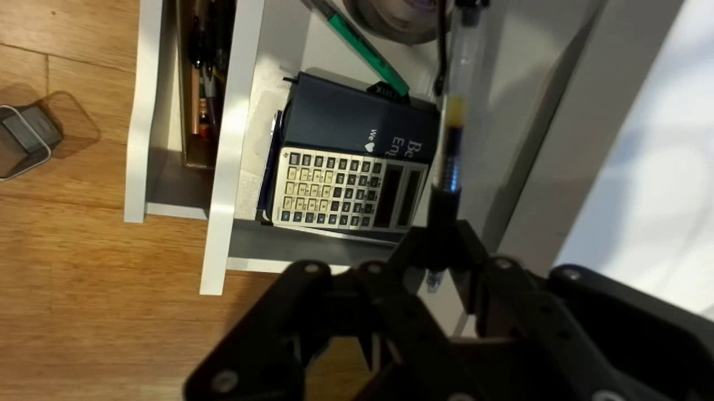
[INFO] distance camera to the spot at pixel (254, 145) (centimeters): 36
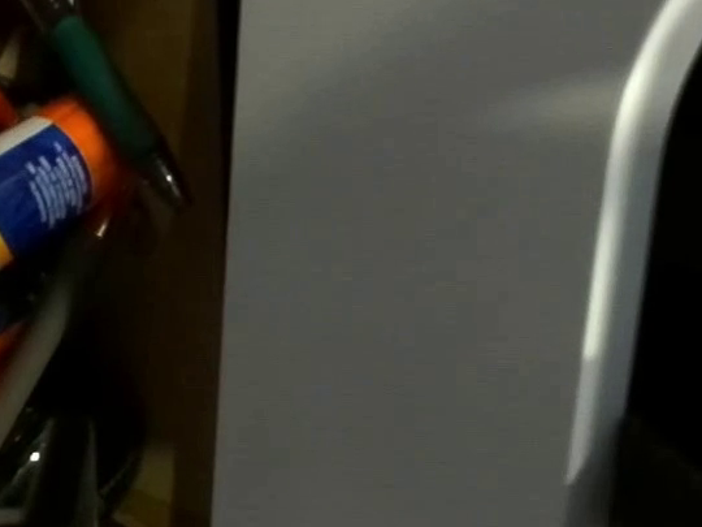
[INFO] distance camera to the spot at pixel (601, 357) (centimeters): 16
